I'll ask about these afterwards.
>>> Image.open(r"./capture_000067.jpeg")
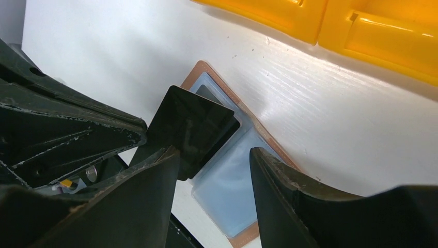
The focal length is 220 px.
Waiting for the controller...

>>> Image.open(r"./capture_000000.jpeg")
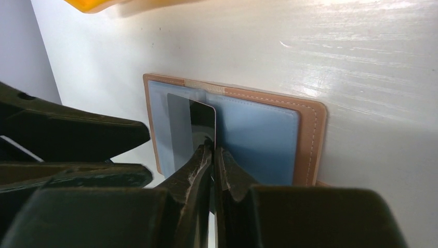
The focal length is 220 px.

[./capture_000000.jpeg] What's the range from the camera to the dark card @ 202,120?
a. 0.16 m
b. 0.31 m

a. 0.16 m

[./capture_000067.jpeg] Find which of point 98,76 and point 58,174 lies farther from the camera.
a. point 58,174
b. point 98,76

b. point 98,76

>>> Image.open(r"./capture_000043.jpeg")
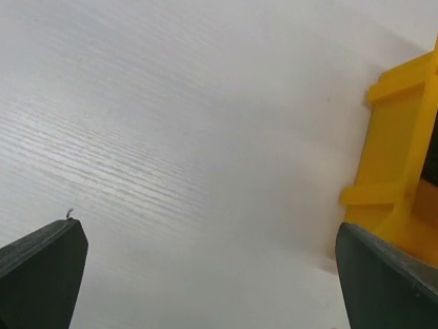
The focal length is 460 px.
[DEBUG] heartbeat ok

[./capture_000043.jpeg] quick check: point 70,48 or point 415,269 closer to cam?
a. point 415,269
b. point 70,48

a. point 415,269

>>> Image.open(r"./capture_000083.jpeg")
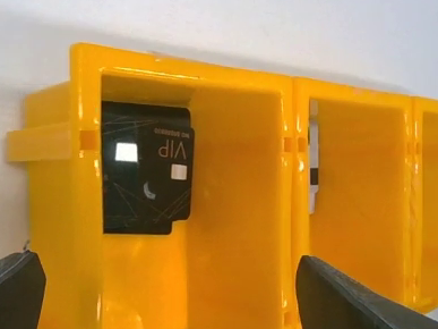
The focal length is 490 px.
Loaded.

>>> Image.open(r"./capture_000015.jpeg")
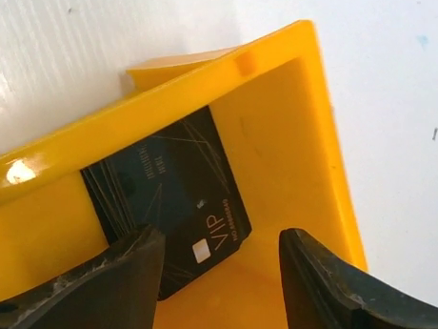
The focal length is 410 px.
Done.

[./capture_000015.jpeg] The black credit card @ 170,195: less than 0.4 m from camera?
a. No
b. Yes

b. Yes

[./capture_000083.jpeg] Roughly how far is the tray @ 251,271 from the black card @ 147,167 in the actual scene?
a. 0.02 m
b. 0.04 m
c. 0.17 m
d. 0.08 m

d. 0.08 m

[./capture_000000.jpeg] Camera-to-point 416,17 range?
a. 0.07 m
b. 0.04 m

a. 0.07 m

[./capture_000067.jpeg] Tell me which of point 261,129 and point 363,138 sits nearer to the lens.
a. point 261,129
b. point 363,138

b. point 363,138

